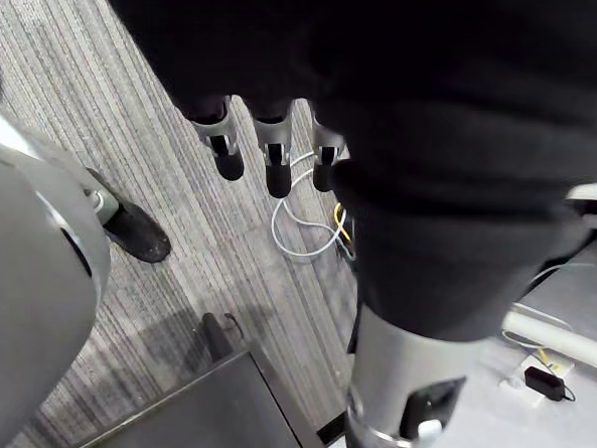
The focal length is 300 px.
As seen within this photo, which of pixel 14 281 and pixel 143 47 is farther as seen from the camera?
pixel 14 281

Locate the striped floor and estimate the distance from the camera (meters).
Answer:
(182, 235), 0.585 meters

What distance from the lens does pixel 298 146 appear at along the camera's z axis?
65.4 centimetres

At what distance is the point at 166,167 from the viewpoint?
22.20 inches

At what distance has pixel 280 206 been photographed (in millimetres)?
649

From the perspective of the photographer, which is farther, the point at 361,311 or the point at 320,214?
the point at 320,214

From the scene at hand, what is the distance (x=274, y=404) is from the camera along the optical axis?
0.293m

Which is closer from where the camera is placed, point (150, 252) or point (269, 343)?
point (150, 252)

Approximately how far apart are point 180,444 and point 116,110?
51.9cm

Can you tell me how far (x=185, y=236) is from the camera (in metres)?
0.586

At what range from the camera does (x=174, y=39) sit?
0.207ft

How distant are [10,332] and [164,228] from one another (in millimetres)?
478

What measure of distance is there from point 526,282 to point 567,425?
795 millimetres

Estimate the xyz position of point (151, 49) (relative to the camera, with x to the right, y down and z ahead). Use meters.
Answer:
(-0.032, -0.038, 0.068)

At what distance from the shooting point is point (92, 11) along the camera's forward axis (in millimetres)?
519

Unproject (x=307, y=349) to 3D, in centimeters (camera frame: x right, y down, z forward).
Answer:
(2.2, 30.2, 70.5)

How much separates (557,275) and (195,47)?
126.5cm

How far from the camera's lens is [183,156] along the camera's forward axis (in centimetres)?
57.4
